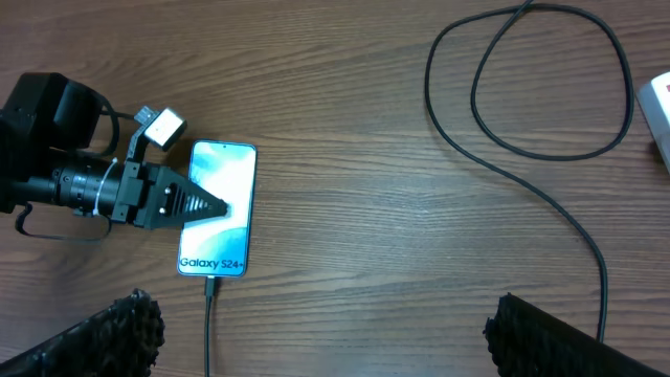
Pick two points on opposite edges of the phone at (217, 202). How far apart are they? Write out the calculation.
Physical span ≈ 16.1 cm
Opposite edges: (210, 276), (224, 143)
Span in the image = √((224 − 210)² + (276 − 143)²) = 134 px
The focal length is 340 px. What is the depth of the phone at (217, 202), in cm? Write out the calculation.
Distance = focal length × physical span ÷ span in the image = 340 × 16.1 ÷ 134 = 40.9 cm
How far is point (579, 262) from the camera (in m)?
0.347
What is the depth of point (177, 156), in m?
0.448
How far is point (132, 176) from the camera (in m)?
0.330
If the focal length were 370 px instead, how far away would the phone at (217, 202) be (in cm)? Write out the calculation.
Distance = focal length × physical span ÷ span in the image = 370 × 16.1 ÷ 134 = 44.5 cm
